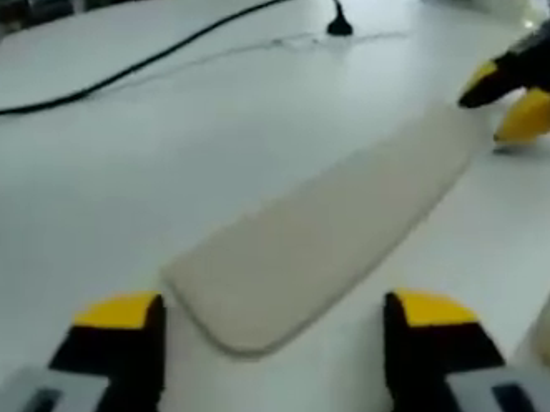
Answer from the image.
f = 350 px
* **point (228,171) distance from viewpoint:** 19.2 centimetres
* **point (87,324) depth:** 8.2 centimetres
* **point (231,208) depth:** 17.0 centimetres
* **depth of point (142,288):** 13.3 centimetres
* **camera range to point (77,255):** 14.4 centimetres
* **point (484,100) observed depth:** 23.9 centimetres
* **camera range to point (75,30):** 51.6 centimetres
